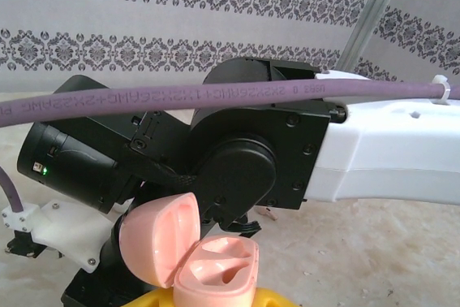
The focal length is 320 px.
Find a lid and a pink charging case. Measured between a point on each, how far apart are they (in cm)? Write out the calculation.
Lid: pixel (160, 231), depth: about 8.1 cm
Pink charging case: pixel (212, 272), depth: about 8.9 cm
Gap across the image: about 1.8 cm
Depth gap = 8.9 - 8.1 = 0.8 cm
Distance = sqrt(gap across the image^2 + depth gap^2) = sqrt(1.8^2 + 0.8^2) = 2.0 cm
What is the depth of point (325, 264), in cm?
44.4
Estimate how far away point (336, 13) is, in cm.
81.1
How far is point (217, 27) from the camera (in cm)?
69.3
